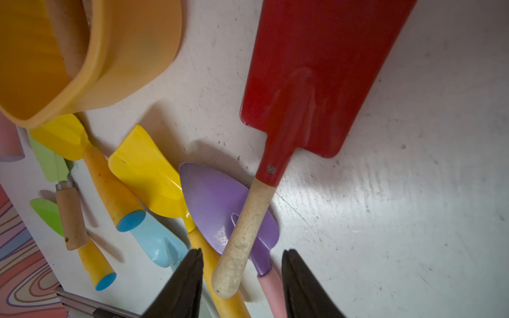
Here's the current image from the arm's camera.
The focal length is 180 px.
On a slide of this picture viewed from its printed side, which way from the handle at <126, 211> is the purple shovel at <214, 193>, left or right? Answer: right
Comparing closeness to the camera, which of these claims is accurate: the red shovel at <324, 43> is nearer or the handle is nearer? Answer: the red shovel is nearer
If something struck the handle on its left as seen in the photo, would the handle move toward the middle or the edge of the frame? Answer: the middle
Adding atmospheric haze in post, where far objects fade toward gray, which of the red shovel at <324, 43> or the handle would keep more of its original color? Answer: the red shovel
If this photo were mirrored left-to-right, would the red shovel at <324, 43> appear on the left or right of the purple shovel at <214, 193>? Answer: left
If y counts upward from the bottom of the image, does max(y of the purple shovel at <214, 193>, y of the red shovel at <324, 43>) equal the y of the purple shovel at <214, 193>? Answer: no
